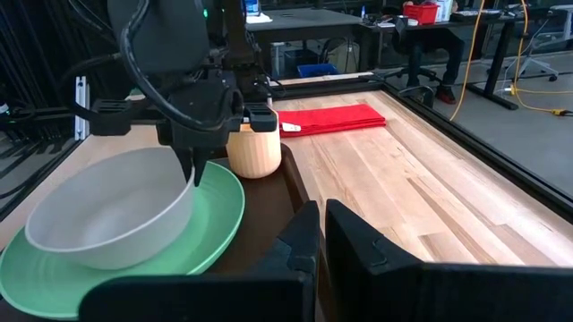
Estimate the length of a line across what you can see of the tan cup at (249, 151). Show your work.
Actual span ≈ 7.8 cm
Edges: (228, 152), (279, 150)
Apparent span = √((279 − 228)² + (152 − 150)²) = 51 px
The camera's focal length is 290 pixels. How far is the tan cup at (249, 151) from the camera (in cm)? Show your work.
Depth = focal length × actual span ÷ apparent span = 290 × 7.8 ÷ 51 = 44.4 cm
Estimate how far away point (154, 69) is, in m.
0.20
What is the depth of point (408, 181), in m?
0.43
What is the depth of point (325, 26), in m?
1.07
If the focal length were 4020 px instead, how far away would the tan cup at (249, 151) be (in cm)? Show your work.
Depth = focal length × actual span ÷ apparent span = 4020 × 7.8 ÷ 51 = 614.8 cm
